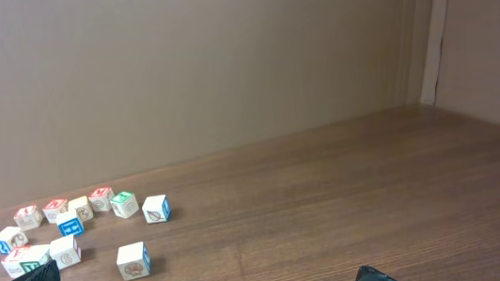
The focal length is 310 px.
In image pixel coordinates, with x growing rightward, does the blue-lettered cube at (156, 206) have a larger x value than the pale cream cube at (64, 252)? -> yes
Holding the blue-lettered cube at (156, 206) still, which way must the gripper be shifted, left or right as the camera sees it, to end up at the blue-lettered cube at (156, 206)? -> left
Working up from the photo's lower edge, would the blue-lettered cube at (156, 206) be met later than the pale cream cube at (64, 252)? -> yes
